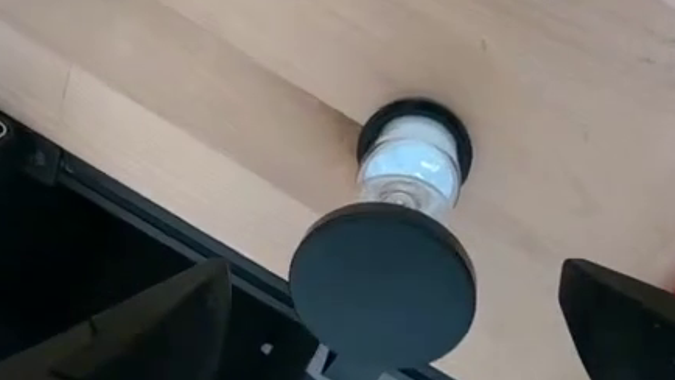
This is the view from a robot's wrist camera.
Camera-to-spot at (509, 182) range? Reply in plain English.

The z-distance from the camera to the spot at (509, 182) is 0.206m.

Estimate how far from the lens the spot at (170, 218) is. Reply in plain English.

From the viewpoint of this photo, the spot at (170, 218) is 0.257m away.

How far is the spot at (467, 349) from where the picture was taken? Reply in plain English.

The distance from the camera to the spot at (467, 349) comes out to 0.247m.

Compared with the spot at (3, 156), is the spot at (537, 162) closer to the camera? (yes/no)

yes

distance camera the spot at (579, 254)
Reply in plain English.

Seen from the camera, the spot at (579, 254) lies at a depth of 0.212m.

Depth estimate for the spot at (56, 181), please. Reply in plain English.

The spot at (56, 181) has a depth from the camera of 0.264m.

